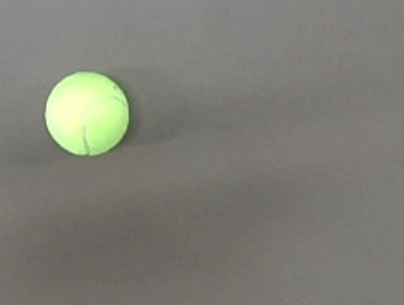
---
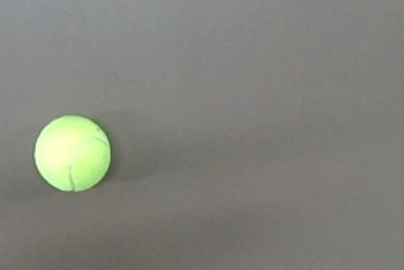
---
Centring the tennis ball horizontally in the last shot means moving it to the right.
